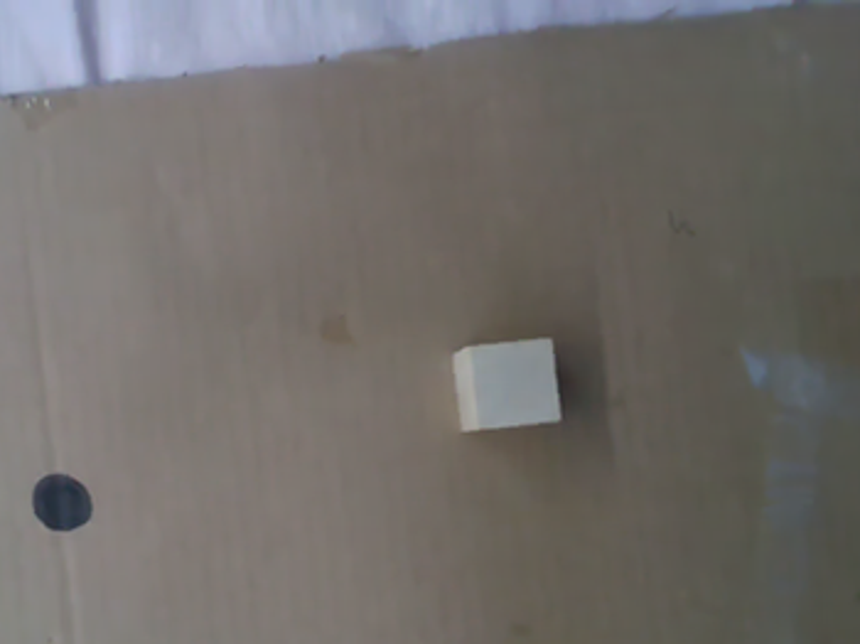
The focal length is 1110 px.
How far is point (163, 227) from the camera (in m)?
0.424
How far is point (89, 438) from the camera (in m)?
0.420
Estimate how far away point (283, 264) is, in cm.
42.4
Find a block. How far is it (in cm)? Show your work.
Pixel: (507, 389)
Endpoints: (458, 391), (556, 379)
Size in pixels = sqrt((556 - 458)^2 + (391 - 379)^2) = 99 px
True size ≈ 3.5 cm
Distance = focal length * true size / size in pixels = 1110 * 3.5 / 99 = 39.2 cm
